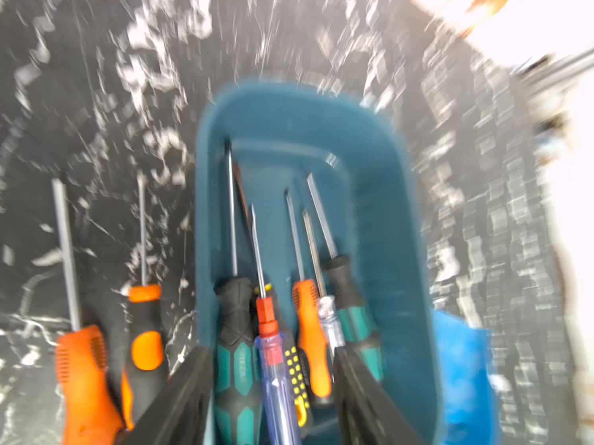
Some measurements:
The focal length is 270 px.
Suppose the image is cut in two down the middle and only the right piece is saved. Is the stubby orange screwdriver @ [93, 421] in the saved piece? no
To slide the stubby orange screwdriver @ [93, 421] away from the centre of the photo, which side of it should I push, left or right? right
